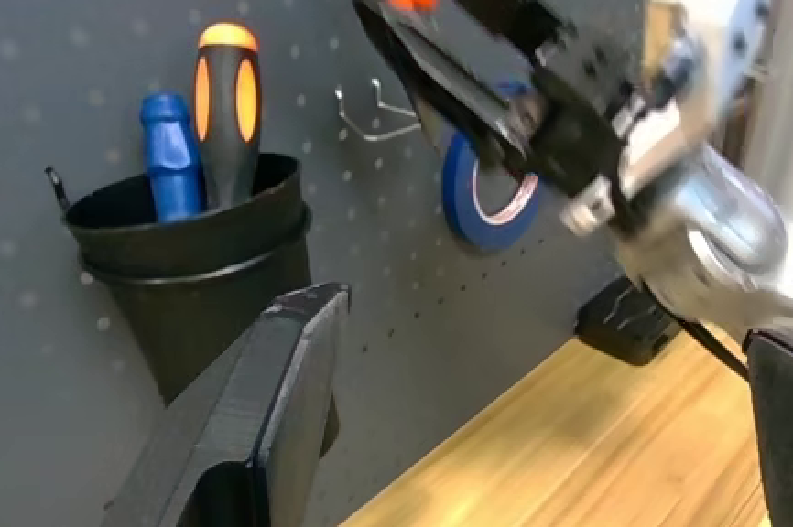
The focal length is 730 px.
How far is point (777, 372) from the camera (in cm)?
11.1
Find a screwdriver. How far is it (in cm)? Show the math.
Pixel: (226, 55)
Endpoints: (196, 116), (260, 116)
Size in the image = 260 - 196 = 64 px
Physical size ≈ 2.4 cm
Depth = focal length · physical size / size in the image = 730 · 2.4 / 64 = 27.4 cm
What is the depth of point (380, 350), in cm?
47.3
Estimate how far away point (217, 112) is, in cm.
27.6
